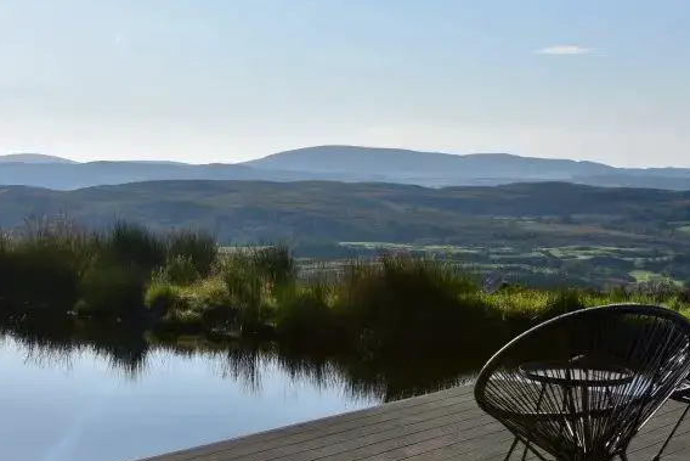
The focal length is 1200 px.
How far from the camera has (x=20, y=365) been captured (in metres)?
8.58

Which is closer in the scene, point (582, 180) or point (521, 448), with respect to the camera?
point (521, 448)

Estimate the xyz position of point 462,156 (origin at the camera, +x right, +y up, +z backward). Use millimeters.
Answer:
(5072, 3229, -52619)

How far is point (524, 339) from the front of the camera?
126 inches

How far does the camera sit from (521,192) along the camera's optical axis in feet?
84.5

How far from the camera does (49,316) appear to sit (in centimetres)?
1057

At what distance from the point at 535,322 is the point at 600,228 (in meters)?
11.2

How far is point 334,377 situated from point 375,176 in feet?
144

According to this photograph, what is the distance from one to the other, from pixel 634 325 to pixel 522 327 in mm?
4963

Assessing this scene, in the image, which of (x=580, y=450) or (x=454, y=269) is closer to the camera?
(x=580, y=450)

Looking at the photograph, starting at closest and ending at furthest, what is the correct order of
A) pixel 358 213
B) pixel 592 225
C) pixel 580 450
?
pixel 580 450 → pixel 592 225 → pixel 358 213

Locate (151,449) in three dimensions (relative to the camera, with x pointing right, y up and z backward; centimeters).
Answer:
(-97, -109, -599)

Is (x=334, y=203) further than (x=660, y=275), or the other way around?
(x=334, y=203)

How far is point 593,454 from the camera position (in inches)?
125

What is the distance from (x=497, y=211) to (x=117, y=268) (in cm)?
1397

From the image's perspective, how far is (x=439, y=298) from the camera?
356 inches

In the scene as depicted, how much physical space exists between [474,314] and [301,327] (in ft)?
4.36

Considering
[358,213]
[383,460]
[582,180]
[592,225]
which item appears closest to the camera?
[383,460]

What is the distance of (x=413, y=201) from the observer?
27.1 m

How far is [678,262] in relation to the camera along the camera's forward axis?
13.1 meters

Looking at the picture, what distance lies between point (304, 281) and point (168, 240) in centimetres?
230

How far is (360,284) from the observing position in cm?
935

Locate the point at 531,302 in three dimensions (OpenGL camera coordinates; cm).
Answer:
(136, -52, -899)
